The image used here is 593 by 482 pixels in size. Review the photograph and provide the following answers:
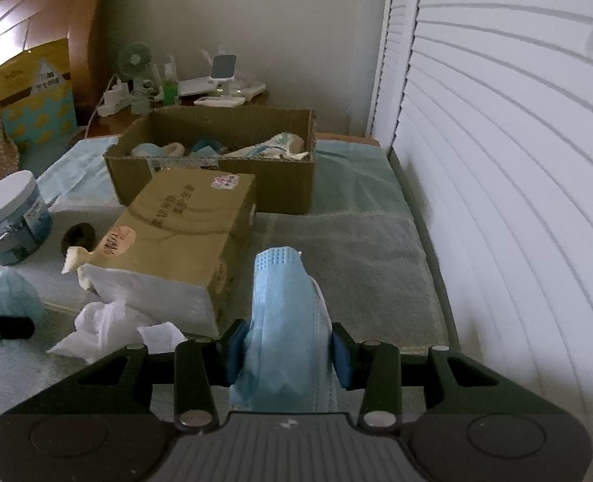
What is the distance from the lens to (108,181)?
14.47 inches

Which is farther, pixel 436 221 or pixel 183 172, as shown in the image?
pixel 436 221

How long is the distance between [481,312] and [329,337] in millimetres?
147

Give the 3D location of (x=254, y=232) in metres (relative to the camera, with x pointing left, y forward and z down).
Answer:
(0.040, 0.296, -0.009)

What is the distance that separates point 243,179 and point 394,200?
181mm

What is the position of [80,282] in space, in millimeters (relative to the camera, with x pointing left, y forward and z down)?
(187, 222, 34)

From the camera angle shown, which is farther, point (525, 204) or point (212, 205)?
point (212, 205)

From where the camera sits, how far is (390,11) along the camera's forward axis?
66.1cm

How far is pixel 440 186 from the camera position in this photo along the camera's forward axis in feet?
0.985

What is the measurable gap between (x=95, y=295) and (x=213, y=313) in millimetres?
130

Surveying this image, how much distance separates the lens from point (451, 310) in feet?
0.808

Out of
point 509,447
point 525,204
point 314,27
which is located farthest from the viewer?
point 314,27

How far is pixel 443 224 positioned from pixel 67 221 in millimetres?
424

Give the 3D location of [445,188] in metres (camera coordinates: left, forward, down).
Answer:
(-0.151, 0.287, -0.055)

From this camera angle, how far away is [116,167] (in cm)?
28.4

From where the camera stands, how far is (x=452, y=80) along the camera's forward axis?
0.265 m

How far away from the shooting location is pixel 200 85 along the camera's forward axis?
0.820 m

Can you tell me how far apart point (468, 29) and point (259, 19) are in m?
0.783

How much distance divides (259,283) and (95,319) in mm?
127

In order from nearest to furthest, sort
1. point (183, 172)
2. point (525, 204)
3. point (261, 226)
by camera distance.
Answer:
point (525, 204) < point (183, 172) < point (261, 226)

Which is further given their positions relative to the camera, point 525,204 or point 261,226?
point 261,226

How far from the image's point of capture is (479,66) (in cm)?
20.5

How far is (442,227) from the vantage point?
291 millimetres
